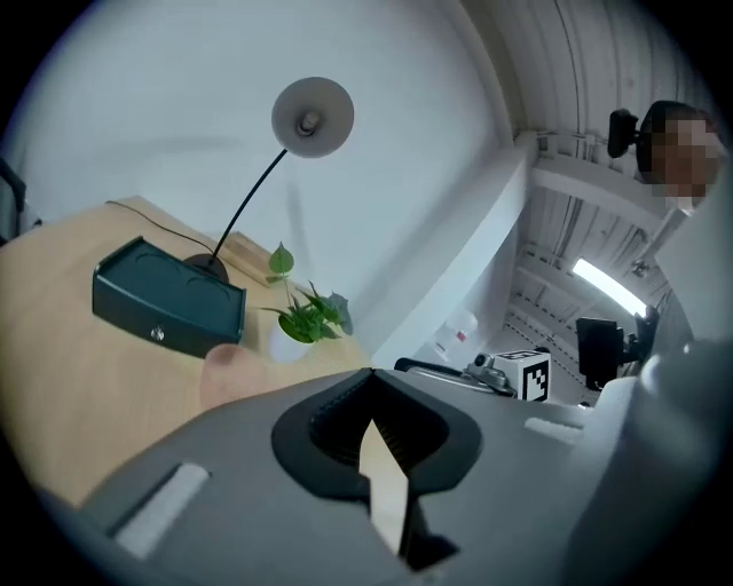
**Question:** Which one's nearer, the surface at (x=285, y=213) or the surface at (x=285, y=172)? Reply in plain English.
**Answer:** The surface at (x=285, y=172) is closer to the camera.

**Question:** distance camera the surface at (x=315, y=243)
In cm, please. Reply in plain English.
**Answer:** It's roughly 74.3cm from the lens.

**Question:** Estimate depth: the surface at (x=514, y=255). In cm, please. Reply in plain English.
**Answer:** 213.0cm or so.

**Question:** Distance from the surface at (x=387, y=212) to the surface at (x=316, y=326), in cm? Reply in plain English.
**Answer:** Roughly 73.1cm in a straight line.

